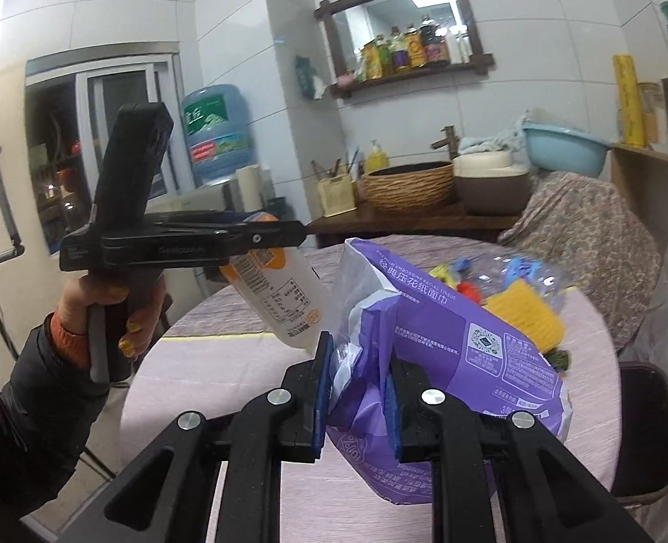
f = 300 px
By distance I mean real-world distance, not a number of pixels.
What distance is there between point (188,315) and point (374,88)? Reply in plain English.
In the real scene, point (188,315) and point (374,88) are separated by 122.4 cm, point to point.
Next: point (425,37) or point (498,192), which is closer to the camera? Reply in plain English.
Between point (425,37) and point (498,192), the one that comes first in depth is point (498,192).
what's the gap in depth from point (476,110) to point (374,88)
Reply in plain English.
The range offset of point (374,88) beyond point (476,110) is 17.3 cm.
